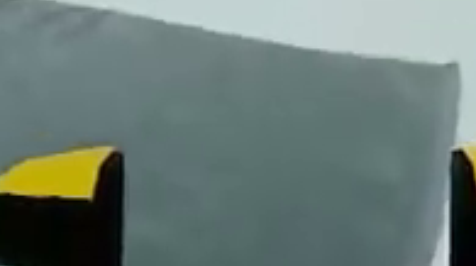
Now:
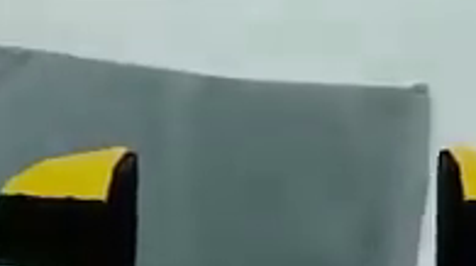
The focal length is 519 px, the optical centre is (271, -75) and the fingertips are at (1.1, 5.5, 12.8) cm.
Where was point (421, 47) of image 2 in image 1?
[451, 38]
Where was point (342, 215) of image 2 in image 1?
[376, 178]
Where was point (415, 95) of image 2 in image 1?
[448, 71]
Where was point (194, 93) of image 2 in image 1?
[248, 56]
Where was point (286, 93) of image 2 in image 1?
[337, 63]
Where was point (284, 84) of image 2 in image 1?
[335, 56]
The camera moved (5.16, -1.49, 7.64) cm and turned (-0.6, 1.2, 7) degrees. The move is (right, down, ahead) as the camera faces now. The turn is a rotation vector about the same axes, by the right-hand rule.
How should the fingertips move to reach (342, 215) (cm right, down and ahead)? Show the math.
Match in image 1: (376, 178)
Lens distortion: too large to triangulate
Estimated depth: about 24.3 cm
Right of the camera: about 3.8 cm
Down from the camera: about 15.5 cm
Offset = (right, down, depth) - fingertips = (3.8, 15.5, 24.3) - (1.1, 5.5, 12.8) = (2.7, 10.0, 11.5) cm
Would the fingertips close on that exact spot? no
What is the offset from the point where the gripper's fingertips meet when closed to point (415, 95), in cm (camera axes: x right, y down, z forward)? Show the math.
Match in image 1: (448, 71)
Lens distortion: noticeable, but triangulation still works here
Without the rotation = (448, 71) rotated by (0.6, -1.2, -7) degrees = (451, 42)
Parallax in y = 42 - 95 = -53 px
Pixels from centre = 42 - (-75) = 117 px
Depth = (focal length * move down - pixels from centre * move ahead) / parallax = (519 * (-1.49) - 117 * 7.64) / (-53) = (-773.31 - 893.88) / (-53) = -1667.19 / (-53) = 31.5 cm
Right of the camera: about 9.4 cm
Down from the camera: about 11.0 cm
Offset = (right, down, depth) - fingertips = (9.4, 11.0, 31.5) - (1.1, 5.5, 12.8) = (8.3, 5.5, 18.7) cm
Would the fingertips close on that exact spot? no
